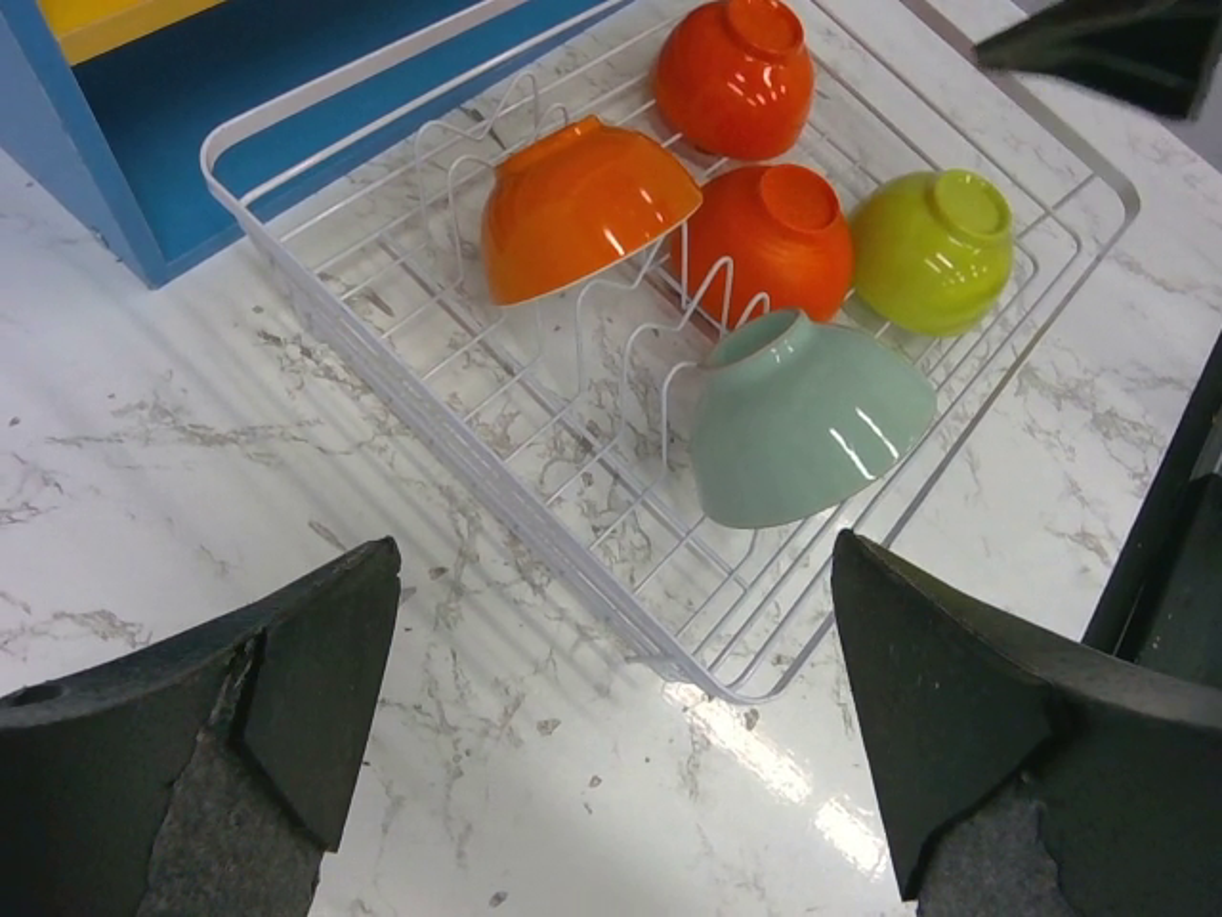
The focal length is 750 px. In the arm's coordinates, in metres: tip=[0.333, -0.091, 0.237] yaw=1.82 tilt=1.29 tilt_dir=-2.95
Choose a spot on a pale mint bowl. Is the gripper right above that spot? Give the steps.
Pale mint bowl: pixel (808, 409)
Going straight down, the gripper lands at: (516, 686)
Error right in the image ≈ 0.105 m
Error up in the image ≈ 0.100 m
Image right, in the arm's axes = (cos(yaw), sin(yaw)) = (cos(1.82), sin(1.82)) = (-0.247, 0.969)
Image up, in the arm's axes = (-sin(yaw), cos(yaw)) = (-0.969, -0.247)
Move = error right × image right + error up × image up = 0.105 × (-0.247, 0.969) + 0.100 × (-0.969, -0.247) = (-0.123, 0.077) m
Goal = tip + move = (0.333, -0.091) + (-0.123, 0.077) = (0.210, -0.014) m
Distance to move = √((-0.123)² + 0.077²) = 0.145 m
Lined up (within 0.02 m)? 0.145 ≥ 0.02, so no
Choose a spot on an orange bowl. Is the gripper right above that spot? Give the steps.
Orange bowl: pixel (736, 67)
Going straight down, the gripper lands at: (516, 686)
Error right in the image ≈ 0.107 m
Error up in the image ≈ 0.355 m
Image right, in the arm's axes = (cos(yaw), sin(yaw)) = (cos(1.82), sin(1.82)) = (-0.247, 0.969)
Image up, in the arm's axes = (-sin(yaw), cos(yaw)) = (-0.969, -0.247)
Move = error right × image right + error up × image up = 0.107 × (-0.247, 0.969) + 0.355 × (-0.969, -0.247) = (-0.370, 0.016) m
Goal = tip + move = (0.333, -0.091) + (-0.370, 0.016) = (-0.037, -0.075) m
Distance to move = √((-0.370)² + 0.016²) = 0.370 m
Lined up (within 0.02 m)? 0.370 ≥ 0.02, so no
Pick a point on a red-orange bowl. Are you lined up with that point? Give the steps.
Red-orange bowl: pixel (774, 218)
Going straight down, the gripper lands at: (516, 686)
Error right in the image ≈ 0.117 m
Error up in the image ≈ 0.232 m
Image right, in the arm's axes = (cos(yaw), sin(yaw)) = (cos(1.82), sin(1.82)) = (-0.247, 0.969)
Image up, in the arm's axes = (-sin(yaw), cos(yaw)) = (-0.969, -0.247)
Move = error right × image right + error up × image up = 0.117 × (-0.247, 0.969) + 0.232 × (-0.969, -0.247) = (-0.254, 0.056) m
Goal = tip + move = (0.333, -0.091) + (-0.254, 0.056) = (0.079, -0.035) m
Distance to move = √((-0.254)² + 0.056²) = 0.260 m
Lined up (within 0.02 m)? 0.260 ≥ 0.02, so no
